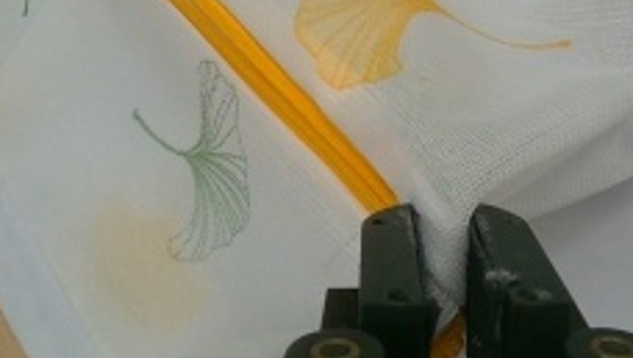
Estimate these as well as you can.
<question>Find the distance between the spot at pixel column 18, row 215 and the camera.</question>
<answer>Approximately 222 millimeters.</answer>
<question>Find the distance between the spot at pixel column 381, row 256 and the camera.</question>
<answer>Approximately 88 millimeters.</answer>
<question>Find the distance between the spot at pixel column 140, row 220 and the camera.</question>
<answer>Approximately 196 millimeters.</answer>
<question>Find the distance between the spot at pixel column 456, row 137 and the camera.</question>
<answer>Approximately 122 millimeters.</answer>
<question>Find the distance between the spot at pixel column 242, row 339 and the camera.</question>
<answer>Approximately 167 millimeters.</answer>
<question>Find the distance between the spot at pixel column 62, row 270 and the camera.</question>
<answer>Approximately 203 millimeters.</answer>
